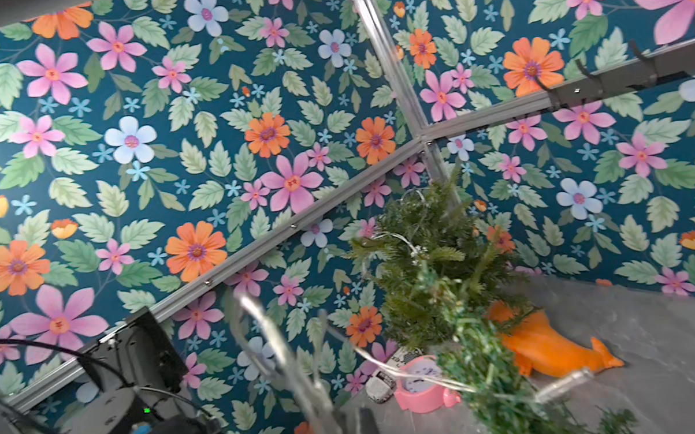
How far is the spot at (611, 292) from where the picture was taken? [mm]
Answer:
798 millimeters
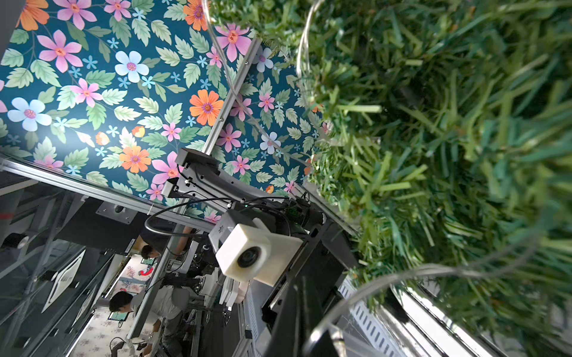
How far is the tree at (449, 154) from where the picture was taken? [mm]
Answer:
101 millimeters
